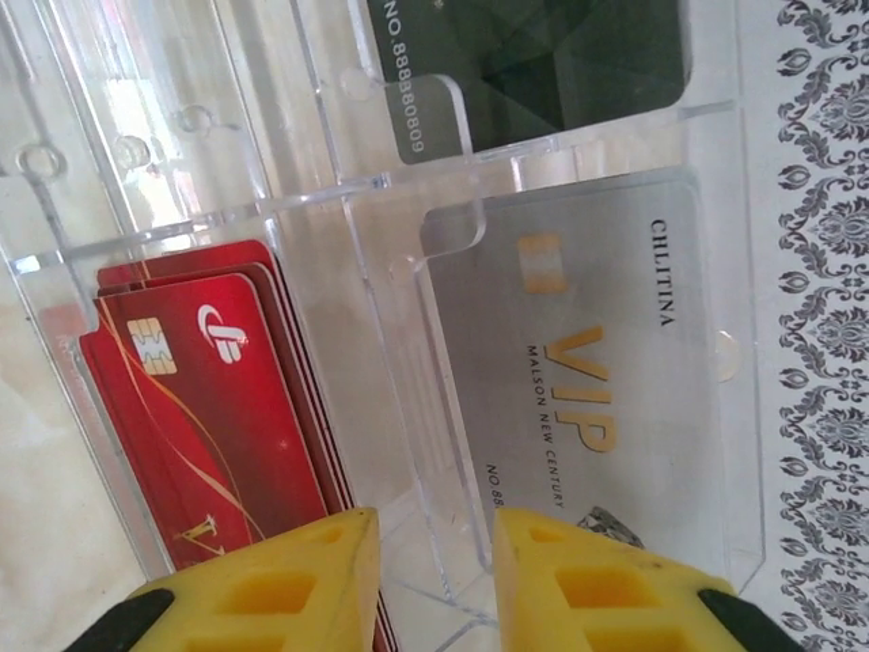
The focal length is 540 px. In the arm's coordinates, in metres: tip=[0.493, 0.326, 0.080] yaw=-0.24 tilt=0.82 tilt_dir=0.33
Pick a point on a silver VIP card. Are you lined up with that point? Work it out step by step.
Silver VIP card: at (598, 367)
Spot straight below the gripper: (269, 457)
Gap right in the picture ≈ 0.025 m
Gap up in the picture ≈ 0.028 m
Picture right, in the arm's axes = (cos(yaw), sin(yaw)) = (cos(-0.24), sin(-0.24)) = (0.971, -0.238)
Picture up, in the arm's axes = (-sin(yaw), cos(yaw)) = (0.238, 0.971)
Move = gap right · picture right + gap up · picture up = 0.025 · (0.971, -0.238) + 0.028 · (0.238, 0.971) = (0.031, 0.021) m
Target = tip + move = (0.493, 0.326) + (0.031, 0.021) = (0.524, 0.347) m
Distance to move = √(0.031² + 0.021²) = 0.037 m
Lined up (within 0.02 m)? 0.037 ≥ 0.02, so no
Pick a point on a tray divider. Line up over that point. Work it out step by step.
Tray divider: at (394, 408)
Spot straight below the gripper: (269, 457)
Gap right in the picture ≈ 0.042 m
Gap up in the picture ≈ 0.007 m
Picture right, in the arm's axes = (cos(yaw), sin(yaw)) = (cos(-0.24), sin(-0.24)) = (0.971, -0.238)
Picture up, in the arm's axes = (-sin(yaw), cos(yaw)) = (0.238, 0.971)
Move = gap right · picture right + gap up · picture up = 0.042 · (0.971, -0.238) + 0.007 · (0.238, 0.971) = (0.042, -0.003) m
Target = tip + move = (0.493, 0.326) + (0.042, -0.003) = (0.535, 0.323) m
Distance to move = √(0.042² + (-0.003)²) = 0.042 m
Lined up before the move (within 0.02 m)? 0.042 ≥ 0.02, so no
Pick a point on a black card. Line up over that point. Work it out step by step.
Black card: at (543, 68)
Spot straight below the gripper: (269, 457)
Gap right in the picture ≈ 0.009 m
Gap up in the picture ≈ 0.077 m
Picture right, in the arm's axes = (cos(yaw), sin(yaw)) = (cos(-0.24), sin(-0.24)) = (0.971, -0.238)
Picture up, in the arm's axes = (-sin(yaw), cos(yaw)) = (0.238, 0.971)
Move = gap right · picture right + gap up · picture up = 0.009 · (0.971, -0.238) + 0.077 · (0.238, 0.971) = (0.027, 0.073) m
Target = tip + move = (0.493, 0.326) + (0.027, 0.073) = (0.520, 0.399) m
Distance to move = √(0.027² + 0.073²) = 0.078 m
Lined up before the move (within 0.02 m)? 0.078 ≥ 0.02, so no
